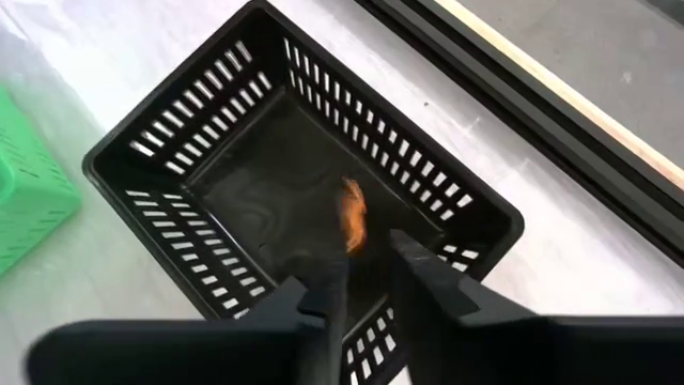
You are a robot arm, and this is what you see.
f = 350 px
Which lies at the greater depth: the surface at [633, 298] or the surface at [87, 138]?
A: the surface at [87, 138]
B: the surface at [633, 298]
A
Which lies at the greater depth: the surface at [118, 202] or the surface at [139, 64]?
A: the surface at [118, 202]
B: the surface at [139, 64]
B
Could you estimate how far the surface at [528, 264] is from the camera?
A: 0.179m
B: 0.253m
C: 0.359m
A
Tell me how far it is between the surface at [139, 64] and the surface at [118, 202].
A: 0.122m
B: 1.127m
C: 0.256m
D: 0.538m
A
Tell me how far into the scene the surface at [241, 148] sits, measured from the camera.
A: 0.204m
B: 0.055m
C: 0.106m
A
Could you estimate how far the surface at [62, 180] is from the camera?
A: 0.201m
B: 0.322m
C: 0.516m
A
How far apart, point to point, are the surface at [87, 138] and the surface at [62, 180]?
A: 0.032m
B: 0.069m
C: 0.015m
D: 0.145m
A
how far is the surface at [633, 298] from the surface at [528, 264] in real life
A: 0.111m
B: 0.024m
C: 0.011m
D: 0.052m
D
